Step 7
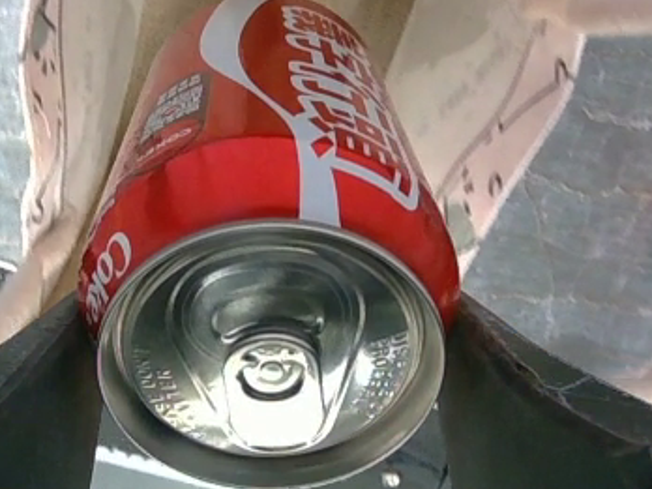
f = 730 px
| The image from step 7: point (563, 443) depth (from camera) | 8.4 centimeters |
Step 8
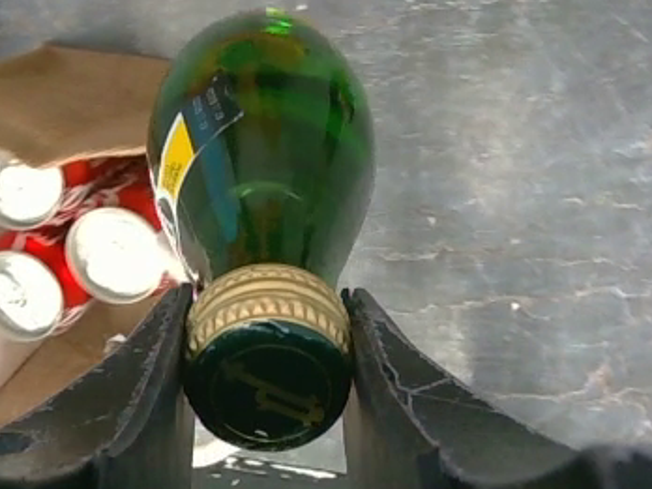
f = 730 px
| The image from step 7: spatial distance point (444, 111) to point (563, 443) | 17.8 centimeters |
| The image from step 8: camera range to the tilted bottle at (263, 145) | 16.2 centimeters |
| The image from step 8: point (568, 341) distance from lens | 49.0 centimeters |
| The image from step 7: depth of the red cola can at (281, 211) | 10.3 centimeters |
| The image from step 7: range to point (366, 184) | 11.0 centimeters |
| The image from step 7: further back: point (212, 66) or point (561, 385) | point (212, 66) |
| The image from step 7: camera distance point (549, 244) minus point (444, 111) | 14.5 centimeters |
